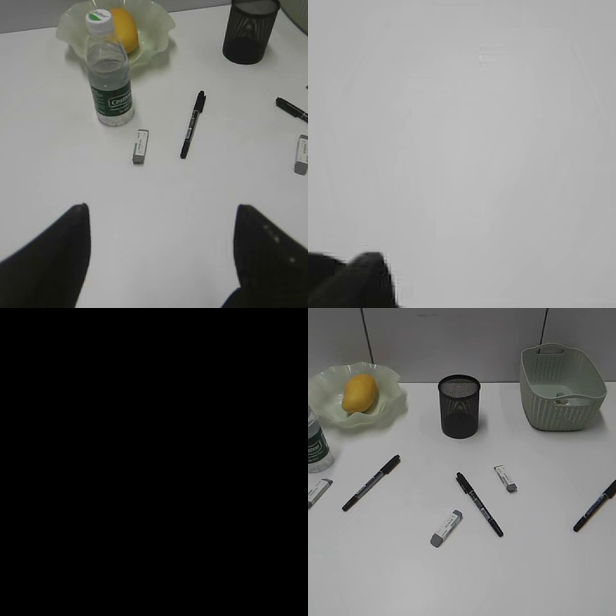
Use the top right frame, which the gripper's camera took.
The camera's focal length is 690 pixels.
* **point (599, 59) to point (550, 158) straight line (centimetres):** 5.3
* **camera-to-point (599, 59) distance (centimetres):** 32.4
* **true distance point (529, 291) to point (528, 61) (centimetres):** 10.9
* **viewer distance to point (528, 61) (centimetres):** 33.2
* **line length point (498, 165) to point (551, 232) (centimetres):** 4.1
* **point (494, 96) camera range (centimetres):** 33.2
